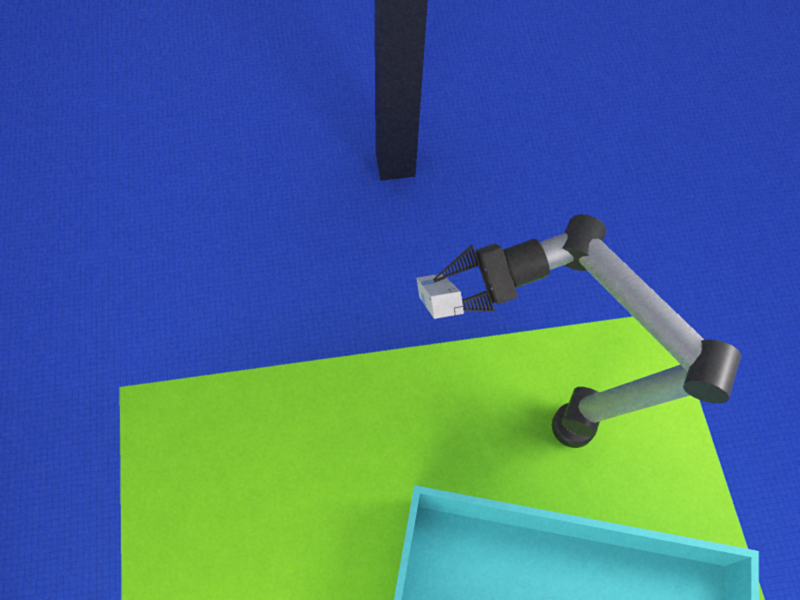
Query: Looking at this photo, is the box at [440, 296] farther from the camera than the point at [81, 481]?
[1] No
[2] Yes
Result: 1
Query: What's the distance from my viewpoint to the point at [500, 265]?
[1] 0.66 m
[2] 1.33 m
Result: 2
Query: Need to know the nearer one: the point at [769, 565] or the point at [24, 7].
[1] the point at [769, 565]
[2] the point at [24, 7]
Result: 1
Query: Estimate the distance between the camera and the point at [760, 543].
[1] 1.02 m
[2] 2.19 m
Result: 2
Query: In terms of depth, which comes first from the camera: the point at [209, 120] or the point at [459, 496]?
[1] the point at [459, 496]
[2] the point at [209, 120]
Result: 1
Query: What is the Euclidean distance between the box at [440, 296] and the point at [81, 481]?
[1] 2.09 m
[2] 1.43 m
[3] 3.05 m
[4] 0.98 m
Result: 2
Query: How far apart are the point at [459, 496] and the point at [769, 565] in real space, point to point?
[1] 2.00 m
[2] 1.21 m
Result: 2
